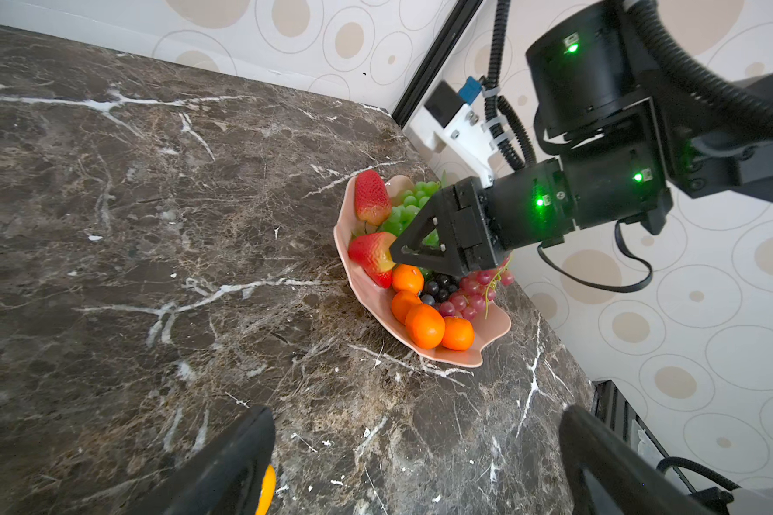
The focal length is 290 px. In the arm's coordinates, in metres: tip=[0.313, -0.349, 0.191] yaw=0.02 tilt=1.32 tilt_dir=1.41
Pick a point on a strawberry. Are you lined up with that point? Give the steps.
Strawberry: pixel (371, 192)
Going straight down, the gripper lands at: (261, 507)
Gap right in the picture ≈ 0.008 m
Gap up in the picture ≈ 0.250 m
Picture right, in the arm's axes = (cos(yaw), sin(yaw)) = (cos(0.02), sin(0.02)) = (1.000, 0.020)
Picture up, in the arm's axes = (-sin(yaw), cos(yaw)) = (-0.020, 1.000)
Move = gap right × picture right + gap up × picture up = 0.008 × (1.000, 0.020) + 0.250 × (-0.020, 1.000) = (0.003, 0.250) m
Goal = tip + move = (0.313, -0.349) + (0.003, 0.250) = (0.316, -0.099) m
Length of the move = √(0.003² + 0.250²) = 0.250 m
Lined up (within 0.02 m)? 0.250 ≥ 0.02, so no
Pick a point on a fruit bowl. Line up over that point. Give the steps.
Fruit bowl: pixel (490, 325)
Going straight down, the gripper lands at: (261, 507)
Gap right in the picture ≈ 0.197 m
Gap up in the picture ≈ 0.170 m
Picture right, in the arm's axes = (cos(yaw), sin(yaw)) = (cos(0.02), sin(0.02)) = (1.000, 0.020)
Picture up, in the arm's axes = (-sin(yaw), cos(yaw)) = (-0.020, 1.000)
Move = gap right × picture right + gap up × picture up = 0.197 × (1.000, 0.020) + 0.170 × (-0.020, 1.000) = (0.194, 0.174) m
Goal = tip + move = (0.313, -0.349) + (0.194, 0.174) = (0.507, -0.175) m
Length of the move = √(0.194² + 0.174²) = 0.261 m
Lined up already (within 0.02 m)? 0.261 ≥ 0.02, so no
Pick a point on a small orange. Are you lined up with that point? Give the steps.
Small orange: pixel (409, 280)
Going straight down, the gripper lands at: (261, 507)
Gap right in the picture ≈ 0.091 m
Gap up in the picture ≈ 0.204 m
Picture right, in the arm's axes = (cos(yaw), sin(yaw)) = (cos(0.02), sin(0.02)) = (1.000, 0.020)
Picture up, in the arm's axes = (-sin(yaw), cos(yaw)) = (-0.020, 1.000)
Move = gap right × picture right + gap up × picture up = 0.091 × (1.000, 0.020) + 0.204 × (-0.020, 1.000) = (0.087, 0.206) m
Goal = tip + move = (0.313, -0.349) + (0.087, 0.206) = (0.400, -0.143) m
Length of the move = √(0.087² + 0.206²) = 0.224 m
Lined up (within 0.02 m)? 0.224 ≥ 0.02, so no
